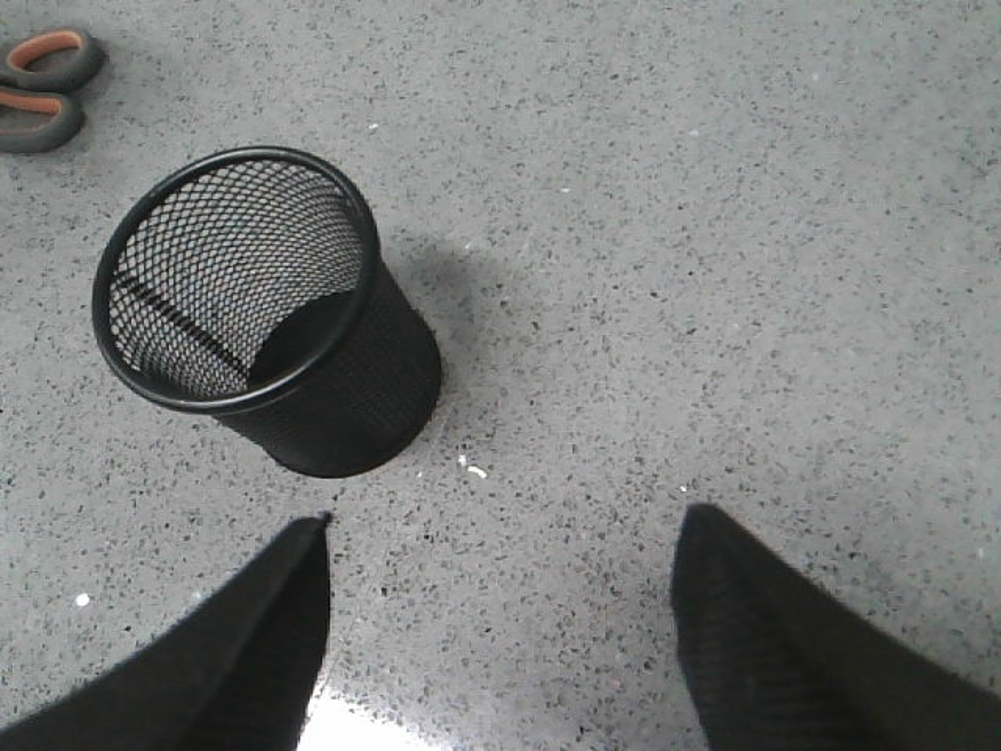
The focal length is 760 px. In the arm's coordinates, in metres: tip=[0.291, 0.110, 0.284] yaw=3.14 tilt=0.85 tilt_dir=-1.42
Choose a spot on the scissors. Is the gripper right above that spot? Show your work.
Scissors: pixel (33, 89)
Where the gripper would land: (594, 666)
Error right in the picture ≈ -0.267 m
Error up in the picture ≈ 0.290 m
Picture right, in the arm's axes = (cos(yaw), sin(yaw)) = (cos(3.14), sin(3.14)) = (-1.000, 0.002)
Picture up, in the arm's axes = (-sin(yaw), cos(yaw)) = (-0.002, -1.000)
Move = error right · picture right + error up · picture up = -0.267 · (-1.000, 0.002) + 0.290 · (-0.002, -1.000) = (0.266, -0.291) m
New position = tip + move = (0.291, 0.110) + (0.266, -0.291) = (0.557, -0.181) m
Distance to move = √(0.266² + (-0.291)²) = 0.394 m
Lined up (within 0.02 m)? 0.394 ≥ 0.02, so no
